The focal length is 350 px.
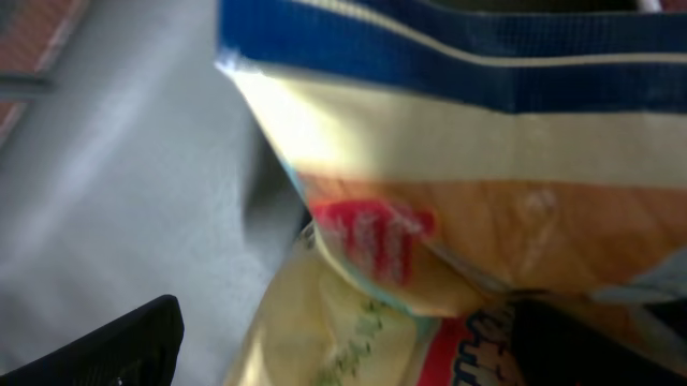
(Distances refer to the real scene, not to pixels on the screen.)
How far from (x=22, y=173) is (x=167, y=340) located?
91 mm

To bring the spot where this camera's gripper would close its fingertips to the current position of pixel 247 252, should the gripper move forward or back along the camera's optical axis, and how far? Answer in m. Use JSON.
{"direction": "forward", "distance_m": 0.026}

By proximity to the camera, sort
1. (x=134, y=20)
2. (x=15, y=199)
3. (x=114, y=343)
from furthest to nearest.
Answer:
(x=15, y=199) → (x=134, y=20) → (x=114, y=343)

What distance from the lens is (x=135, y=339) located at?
76 mm

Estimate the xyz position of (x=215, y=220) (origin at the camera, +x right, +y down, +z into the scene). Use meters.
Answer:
(-0.045, 0.009, 0.119)

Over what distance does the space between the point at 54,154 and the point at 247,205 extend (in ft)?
0.24

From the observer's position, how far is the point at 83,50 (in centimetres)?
11.0

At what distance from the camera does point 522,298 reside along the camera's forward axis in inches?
3.30

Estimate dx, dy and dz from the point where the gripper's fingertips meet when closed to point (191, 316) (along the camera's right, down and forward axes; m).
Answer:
(-0.058, 0.013, 0.037)

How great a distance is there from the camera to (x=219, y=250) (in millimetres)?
122

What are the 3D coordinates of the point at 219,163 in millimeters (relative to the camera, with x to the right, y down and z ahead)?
(-41, -10, 114)

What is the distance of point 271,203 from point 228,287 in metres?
0.04

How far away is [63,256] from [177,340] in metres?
0.07

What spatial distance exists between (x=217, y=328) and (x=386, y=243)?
87mm

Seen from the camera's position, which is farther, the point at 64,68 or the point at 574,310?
the point at 64,68

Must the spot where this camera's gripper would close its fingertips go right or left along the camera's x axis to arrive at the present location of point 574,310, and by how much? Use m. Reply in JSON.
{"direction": "right", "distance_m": 0.056}

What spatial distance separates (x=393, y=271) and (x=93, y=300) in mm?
126

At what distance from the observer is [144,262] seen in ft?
0.42

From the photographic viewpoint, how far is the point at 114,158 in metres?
0.12

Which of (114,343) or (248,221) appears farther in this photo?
(248,221)

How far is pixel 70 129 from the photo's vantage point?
0.387 feet

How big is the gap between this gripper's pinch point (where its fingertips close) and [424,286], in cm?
2.7

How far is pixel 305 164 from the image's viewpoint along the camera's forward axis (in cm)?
8.2

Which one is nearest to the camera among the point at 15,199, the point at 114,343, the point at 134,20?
the point at 114,343

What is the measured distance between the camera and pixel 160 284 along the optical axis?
130mm

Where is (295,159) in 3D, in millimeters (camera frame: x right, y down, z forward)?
(-12, -8, 83)

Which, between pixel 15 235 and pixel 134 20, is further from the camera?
pixel 15 235
